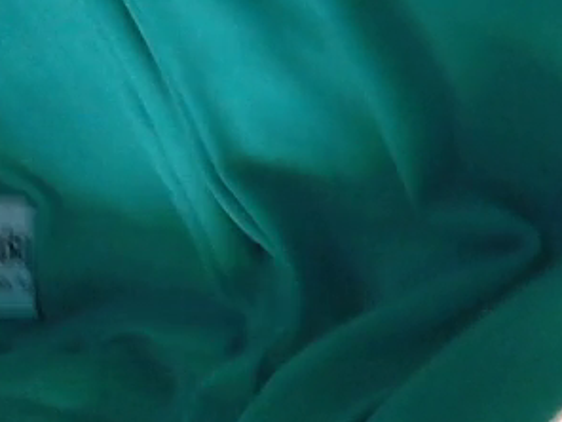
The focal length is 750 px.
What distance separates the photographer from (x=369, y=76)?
148 millimetres

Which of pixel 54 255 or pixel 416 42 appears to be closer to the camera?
pixel 416 42

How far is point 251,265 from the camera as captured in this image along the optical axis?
0.188 m

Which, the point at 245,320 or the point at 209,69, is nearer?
the point at 209,69

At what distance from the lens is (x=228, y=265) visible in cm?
19.2

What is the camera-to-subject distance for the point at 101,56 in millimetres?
184

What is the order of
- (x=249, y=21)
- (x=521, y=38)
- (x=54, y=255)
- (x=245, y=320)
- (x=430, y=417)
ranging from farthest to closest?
(x=54, y=255) → (x=245, y=320) → (x=249, y=21) → (x=521, y=38) → (x=430, y=417)

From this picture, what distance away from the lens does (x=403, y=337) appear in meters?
0.142

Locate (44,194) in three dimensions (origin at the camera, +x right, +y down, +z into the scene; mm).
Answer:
(-63, -4, 213)

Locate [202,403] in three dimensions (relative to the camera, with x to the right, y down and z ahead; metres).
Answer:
(-0.018, 0.046, 0.178)

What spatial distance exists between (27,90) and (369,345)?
0.113 m

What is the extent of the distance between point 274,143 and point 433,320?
0.053 meters

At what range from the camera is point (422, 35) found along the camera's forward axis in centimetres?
14.2

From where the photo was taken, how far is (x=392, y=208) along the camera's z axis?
0.524ft

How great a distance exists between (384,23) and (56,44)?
8.5 centimetres

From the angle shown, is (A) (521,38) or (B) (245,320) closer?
(A) (521,38)

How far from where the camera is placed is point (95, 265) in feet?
0.698

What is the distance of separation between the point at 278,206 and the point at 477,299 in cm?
5.3

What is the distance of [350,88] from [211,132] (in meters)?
0.036

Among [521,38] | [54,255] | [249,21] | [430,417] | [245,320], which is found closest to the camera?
[430,417]

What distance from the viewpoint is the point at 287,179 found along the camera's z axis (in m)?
0.170

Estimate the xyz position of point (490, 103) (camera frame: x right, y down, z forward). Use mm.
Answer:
(40, -21, 140)

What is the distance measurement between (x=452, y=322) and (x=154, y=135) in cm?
8.6
